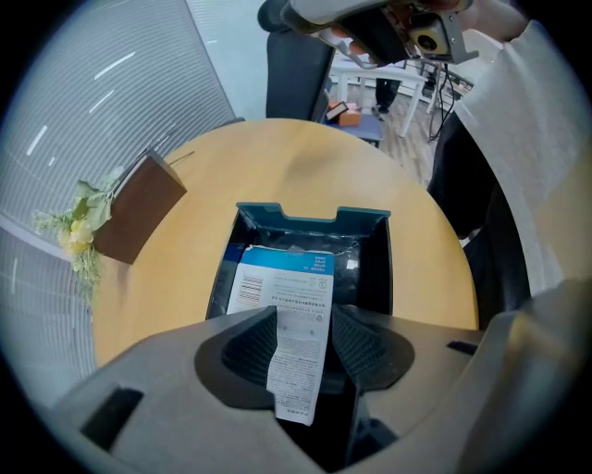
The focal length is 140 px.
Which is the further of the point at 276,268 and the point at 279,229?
the point at 279,229

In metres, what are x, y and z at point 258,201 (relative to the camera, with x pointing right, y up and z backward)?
(-0.054, 0.047, -0.177)

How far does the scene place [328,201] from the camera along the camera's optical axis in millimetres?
163

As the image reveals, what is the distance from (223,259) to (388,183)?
209 mm

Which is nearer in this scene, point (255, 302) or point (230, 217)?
point (255, 302)

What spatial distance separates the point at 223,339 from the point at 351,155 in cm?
24.7

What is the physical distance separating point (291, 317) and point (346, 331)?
4.4cm

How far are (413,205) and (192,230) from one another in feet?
1.00

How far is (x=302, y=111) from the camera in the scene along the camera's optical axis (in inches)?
12.04

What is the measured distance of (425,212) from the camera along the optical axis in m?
0.14

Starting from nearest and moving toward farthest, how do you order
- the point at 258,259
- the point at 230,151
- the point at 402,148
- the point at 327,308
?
the point at 327,308
the point at 258,259
the point at 230,151
the point at 402,148

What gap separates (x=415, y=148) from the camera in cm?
104.3

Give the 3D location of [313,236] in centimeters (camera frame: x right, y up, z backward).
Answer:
(1.4, 0.1, -14.2)

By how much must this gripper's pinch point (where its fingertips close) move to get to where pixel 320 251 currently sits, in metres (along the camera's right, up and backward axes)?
(0.012, 0.039, -0.026)

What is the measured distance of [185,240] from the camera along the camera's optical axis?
6.74 inches

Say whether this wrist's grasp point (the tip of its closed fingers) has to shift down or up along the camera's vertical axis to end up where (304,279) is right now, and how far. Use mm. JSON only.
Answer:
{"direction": "up", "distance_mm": 19}

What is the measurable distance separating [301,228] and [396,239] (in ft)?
0.34

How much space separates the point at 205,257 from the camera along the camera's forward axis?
156 mm

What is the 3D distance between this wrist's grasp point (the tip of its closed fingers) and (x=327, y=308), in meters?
0.02

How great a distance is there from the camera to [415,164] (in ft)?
3.12

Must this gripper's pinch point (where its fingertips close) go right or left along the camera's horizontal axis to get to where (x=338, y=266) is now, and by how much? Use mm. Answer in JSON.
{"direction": "right", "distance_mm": 29}

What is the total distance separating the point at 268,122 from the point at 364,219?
12.84 inches

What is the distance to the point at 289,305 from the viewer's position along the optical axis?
0.10 meters

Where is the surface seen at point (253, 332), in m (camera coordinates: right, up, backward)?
(-0.025, -0.051, -0.064)

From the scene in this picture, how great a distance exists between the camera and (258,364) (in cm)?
6.7

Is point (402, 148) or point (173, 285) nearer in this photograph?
point (173, 285)

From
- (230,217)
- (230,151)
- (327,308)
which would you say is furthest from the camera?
(230,151)
